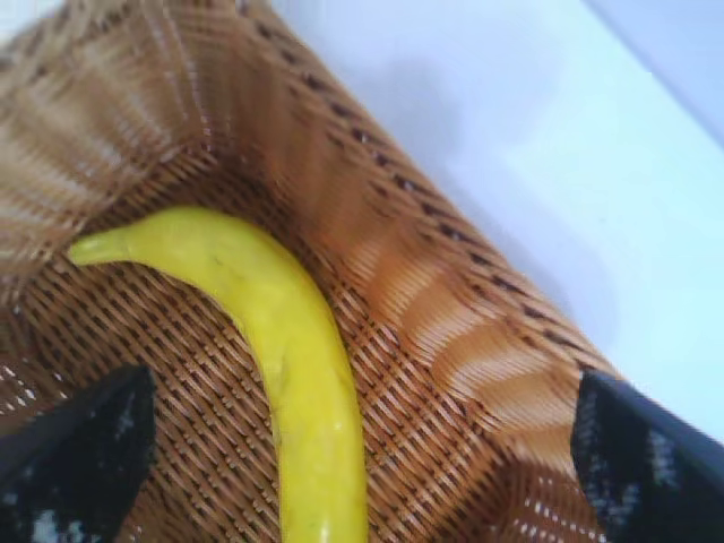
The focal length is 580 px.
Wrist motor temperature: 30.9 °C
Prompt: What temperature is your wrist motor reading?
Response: My wrist motor is reading 30.9 °C.

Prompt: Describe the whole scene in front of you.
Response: I'm looking down into a brown woven basket with a yellow banana lying on its bottom. Dark gripper fingers show at the lower left and lower right edges of the view. Outside the basket, at the upper right, is a plain, pale surface.

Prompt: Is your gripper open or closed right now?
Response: It is open.

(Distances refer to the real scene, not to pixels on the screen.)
Prompt: Please give distance of point [175, 320] from point [88, 131].
Response: ~0.083 meters

Prompt: which of point [125, 386] and point [28, 322] does the camera see from farther away
Response: point [28, 322]

Prompt: please estimate depth for the banana @ [282, 350]
Response: ~0.215 meters

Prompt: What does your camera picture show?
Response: It shows a yellow banana inside a brown woven basket, with two dark gripper fingers at the lower edges.

Prompt: Compute the norm of the vector from the banana @ [282, 350] to point [465, 341].
Response: ~0.068 meters

